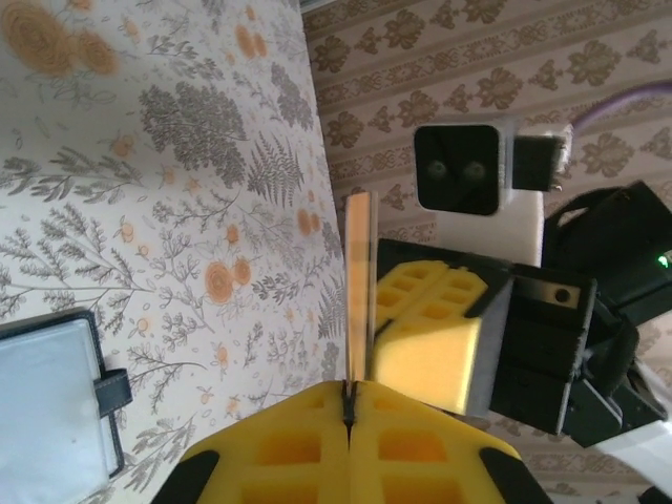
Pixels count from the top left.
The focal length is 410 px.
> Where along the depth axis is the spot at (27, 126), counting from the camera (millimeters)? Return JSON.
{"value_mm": 237}
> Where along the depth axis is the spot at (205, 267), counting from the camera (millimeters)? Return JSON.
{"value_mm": 367}
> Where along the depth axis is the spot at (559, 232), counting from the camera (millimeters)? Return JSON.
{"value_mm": 239}
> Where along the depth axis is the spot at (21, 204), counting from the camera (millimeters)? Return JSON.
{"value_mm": 227}
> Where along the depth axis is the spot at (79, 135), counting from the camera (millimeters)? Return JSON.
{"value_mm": 267}
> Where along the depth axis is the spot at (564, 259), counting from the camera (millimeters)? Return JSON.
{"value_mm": 231}
